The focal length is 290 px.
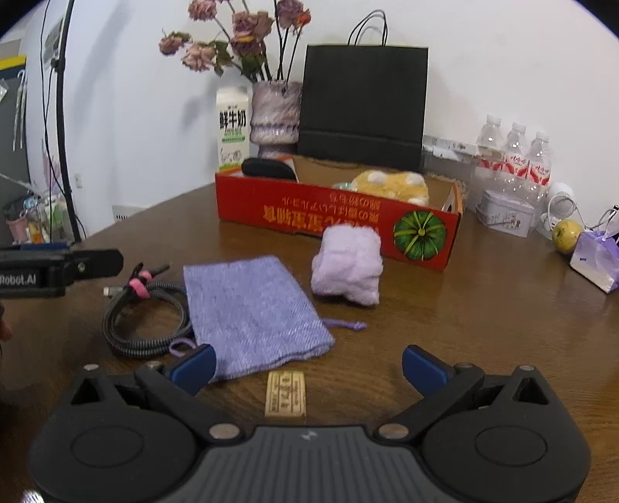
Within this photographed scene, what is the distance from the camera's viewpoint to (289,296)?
0.234 m

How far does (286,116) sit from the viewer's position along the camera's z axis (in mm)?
535

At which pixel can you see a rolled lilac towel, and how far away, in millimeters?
(347, 267), 217 millimeters

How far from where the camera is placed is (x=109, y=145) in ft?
2.971

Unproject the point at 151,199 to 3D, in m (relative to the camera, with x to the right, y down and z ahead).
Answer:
(-0.610, -0.306, 0.951)

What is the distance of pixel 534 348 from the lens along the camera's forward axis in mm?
194

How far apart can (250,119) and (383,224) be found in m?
0.438

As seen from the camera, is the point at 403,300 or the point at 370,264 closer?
the point at 370,264

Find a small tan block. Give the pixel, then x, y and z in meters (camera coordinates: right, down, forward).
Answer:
[286,392], at (-0.014, 0.063, 0.152)

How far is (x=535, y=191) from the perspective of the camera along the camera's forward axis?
45.3 cm

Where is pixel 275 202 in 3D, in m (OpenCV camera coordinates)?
(-0.044, -0.097, 0.352)

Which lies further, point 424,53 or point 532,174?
point 532,174

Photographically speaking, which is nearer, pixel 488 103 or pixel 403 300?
pixel 403 300

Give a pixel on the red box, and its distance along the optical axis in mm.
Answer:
(337,216), 326 mm

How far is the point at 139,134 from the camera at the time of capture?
0.829 metres

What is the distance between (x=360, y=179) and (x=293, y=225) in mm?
102

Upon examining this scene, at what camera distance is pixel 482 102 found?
454 millimetres

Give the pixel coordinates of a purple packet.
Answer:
(595, 263)

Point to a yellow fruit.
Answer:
[567,236]

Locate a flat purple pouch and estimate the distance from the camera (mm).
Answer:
[251, 312], 219 mm

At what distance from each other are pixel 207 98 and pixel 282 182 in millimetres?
610

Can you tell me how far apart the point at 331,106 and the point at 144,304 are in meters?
0.490

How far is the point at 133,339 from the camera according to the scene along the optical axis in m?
0.190
